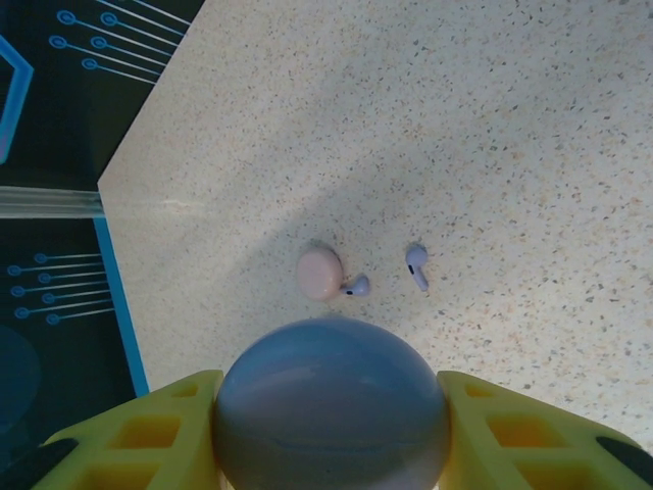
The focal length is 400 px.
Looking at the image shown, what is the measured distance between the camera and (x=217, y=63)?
18.53 inches

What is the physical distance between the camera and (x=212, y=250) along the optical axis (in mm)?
495

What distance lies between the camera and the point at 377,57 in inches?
12.92

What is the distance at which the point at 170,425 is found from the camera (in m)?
0.070

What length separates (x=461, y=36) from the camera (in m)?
0.281

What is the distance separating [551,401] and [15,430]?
68.9 centimetres

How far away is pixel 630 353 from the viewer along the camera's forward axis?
0.744ft

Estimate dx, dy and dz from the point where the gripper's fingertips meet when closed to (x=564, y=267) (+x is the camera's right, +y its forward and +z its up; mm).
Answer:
(146, 154, 23)

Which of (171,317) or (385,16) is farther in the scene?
(171,317)

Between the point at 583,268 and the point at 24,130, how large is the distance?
0.704 metres

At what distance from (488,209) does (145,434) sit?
260 millimetres

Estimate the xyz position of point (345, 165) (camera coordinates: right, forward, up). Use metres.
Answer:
(0.015, 0.355, 0.074)

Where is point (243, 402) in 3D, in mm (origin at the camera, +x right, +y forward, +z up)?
(-16, 77, -30)

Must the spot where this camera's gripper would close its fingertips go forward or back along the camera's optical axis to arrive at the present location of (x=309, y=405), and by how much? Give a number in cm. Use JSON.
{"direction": "back", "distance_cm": 1.8}

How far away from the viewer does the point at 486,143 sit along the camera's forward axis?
27.4 centimetres

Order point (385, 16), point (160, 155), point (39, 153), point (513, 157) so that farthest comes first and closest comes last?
point (39, 153) > point (160, 155) > point (385, 16) > point (513, 157)

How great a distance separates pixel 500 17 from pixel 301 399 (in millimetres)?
289

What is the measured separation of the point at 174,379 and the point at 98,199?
16.03 inches

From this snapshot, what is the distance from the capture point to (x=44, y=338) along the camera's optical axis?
25.11 inches

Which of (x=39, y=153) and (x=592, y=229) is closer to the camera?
(x=592, y=229)

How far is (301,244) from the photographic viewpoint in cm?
39.5

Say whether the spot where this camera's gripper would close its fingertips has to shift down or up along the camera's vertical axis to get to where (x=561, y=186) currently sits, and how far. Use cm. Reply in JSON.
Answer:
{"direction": "up", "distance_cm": 7.4}

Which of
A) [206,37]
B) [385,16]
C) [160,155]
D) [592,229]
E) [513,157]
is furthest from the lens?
[160,155]

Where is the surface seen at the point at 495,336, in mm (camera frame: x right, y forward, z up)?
(116, 276, -61)

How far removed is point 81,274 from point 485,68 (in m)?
0.732

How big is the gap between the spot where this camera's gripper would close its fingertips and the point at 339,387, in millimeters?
20

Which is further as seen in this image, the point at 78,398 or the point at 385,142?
the point at 78,398
